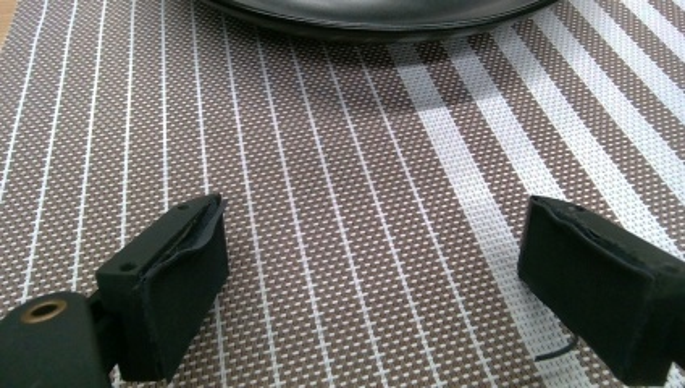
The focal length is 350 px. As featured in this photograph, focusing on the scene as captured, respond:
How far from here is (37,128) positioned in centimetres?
12.4

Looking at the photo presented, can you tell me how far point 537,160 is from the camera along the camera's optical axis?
118mm

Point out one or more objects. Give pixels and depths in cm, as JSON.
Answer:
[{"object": "striped mat", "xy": [323, 162], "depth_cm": 11.7}]

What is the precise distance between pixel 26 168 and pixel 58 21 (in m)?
0.078

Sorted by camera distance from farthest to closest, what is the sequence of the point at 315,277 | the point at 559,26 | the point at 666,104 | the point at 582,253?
the point at 559,26, the point at 666,104, the point at 315,277, the point at 582,253

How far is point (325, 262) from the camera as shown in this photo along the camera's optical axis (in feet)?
0.332

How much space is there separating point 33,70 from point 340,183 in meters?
0.132

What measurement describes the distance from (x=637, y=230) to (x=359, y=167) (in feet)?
0.286

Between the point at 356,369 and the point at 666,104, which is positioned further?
the point at 666,104

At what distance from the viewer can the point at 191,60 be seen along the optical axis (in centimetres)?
14.1

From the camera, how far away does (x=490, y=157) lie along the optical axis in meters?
0.118

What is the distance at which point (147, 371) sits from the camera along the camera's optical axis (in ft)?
0.204

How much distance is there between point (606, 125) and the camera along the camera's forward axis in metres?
0.125

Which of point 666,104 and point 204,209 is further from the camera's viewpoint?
point 666,104

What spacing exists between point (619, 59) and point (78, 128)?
210 mm

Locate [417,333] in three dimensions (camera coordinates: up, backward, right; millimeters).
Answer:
(-37, -92, 20)

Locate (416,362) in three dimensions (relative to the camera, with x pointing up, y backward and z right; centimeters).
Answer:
(-4.3, -8.9, 1.9)

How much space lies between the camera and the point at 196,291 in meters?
0.074
